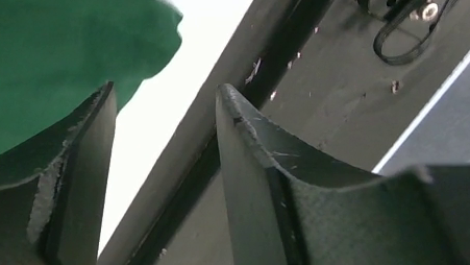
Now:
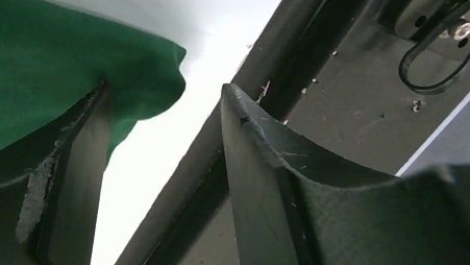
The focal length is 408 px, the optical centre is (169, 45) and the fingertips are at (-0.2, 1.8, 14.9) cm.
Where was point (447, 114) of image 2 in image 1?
[428, 99]
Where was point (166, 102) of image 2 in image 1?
[165, 60]
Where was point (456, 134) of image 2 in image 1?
[439, 122]
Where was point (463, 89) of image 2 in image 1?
[439, 73]
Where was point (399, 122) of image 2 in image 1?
[380, 101]
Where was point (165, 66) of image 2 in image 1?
[165, 24]
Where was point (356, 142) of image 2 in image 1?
[341, 120]
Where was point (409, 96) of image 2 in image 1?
[387, 75]
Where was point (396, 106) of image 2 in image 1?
[376, 86]
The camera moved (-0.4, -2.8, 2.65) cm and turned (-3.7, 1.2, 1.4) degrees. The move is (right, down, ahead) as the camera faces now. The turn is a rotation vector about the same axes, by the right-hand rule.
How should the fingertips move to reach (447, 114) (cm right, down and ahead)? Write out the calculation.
Match in image 1: (428, 99)
Lens distortion: small
Corrected for the turn = (428, 99) rotated by (3.7, -1.2, -1.4) degrees = (416, 66)
Shift in y = 66 - 114 = -48 px
Pixels from centre = 66 - 45 = 21 px
Depth = (focal length * move down - pixels from centre * move ahead) / shift = (408 * (-2.8) - 21 * 2.65) / (-48) = (-1142.4 - 55.65) / (-48) = -1198.05 / (-48) = 25.0 cm
Right of the camera: about 17.3 cm
Down from the camera: about 4.3 cm
Offset = (right, down, depth) - fingertips = (17.3, 4.3, 25.0) - (-0.2, 1.8, 14.9) = (17.5, 2.5, 10.1) cm
Between the fingers? no
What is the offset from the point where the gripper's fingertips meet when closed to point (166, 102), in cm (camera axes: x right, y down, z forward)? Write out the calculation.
Match in image 1: (165, 60)
Lens distortion: small
Corrected for the turn = (165, 60) rotated by (3.7, -1.2, -1.4) degrees = (156, 34)
Shift in y = 34 - 102 = -68 px
Pixels from centre = 34 - 45 = -11 px
Depth = (focal length * move down - pixels from centre * move ahead) / shift = (408 * (-2.8) - (-11) * 2.65) / (-68) = (-1142.4 - (-29.15)) / (-68) = -1113.25 / (-68) = 16.4 cm
Right of the camera = (x - centre x) * depth / focal length = (166 - 169) * 16.4 / 408 = -0.1 cm
Down from the camera = (y - centre y) * depth / focal length = (102 - 45) * 16.4 / 408 = 2.3 cm
Offset = (right, down, depth) - fingertips = (-0.1, 2.3, 16.4) - (-0.2, 1.8, 14.9) = (0.1, 0.5, 1.5) cm
Between the fingers? maybe
